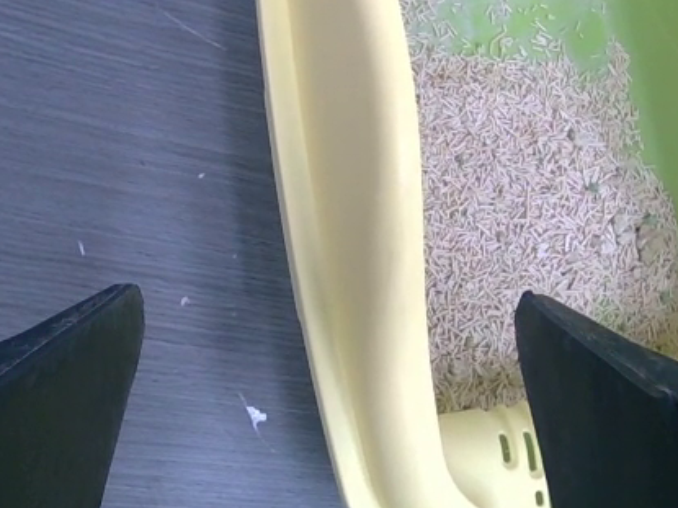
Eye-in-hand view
Q1. For the spot at (205, 44) and the spot at (422, 507), how much farther from the camera is the first? Round it.
A1. 9 centimetres

Q2. Tell me how far into the scene the spot at (30, 343) sits, measured from the camera. Round it.
A2. 10 centimetres

Q3. Give the depth of the spot at (306, 270) relative to the camera. Round it.
A3. 25 centimetres

Q4. The spot at (523, 458): less than 18 centimetres from camera? Write 1 for yes and 0 for no.
A4. 0

Q5. From the camera, how far is the spot at (154, 146)? Round it.
A5. 32 centimetres

Q6. Distance from the spot at (205, 44) to the spot at (422, 507)? Round it.
A6. 25 centimetres

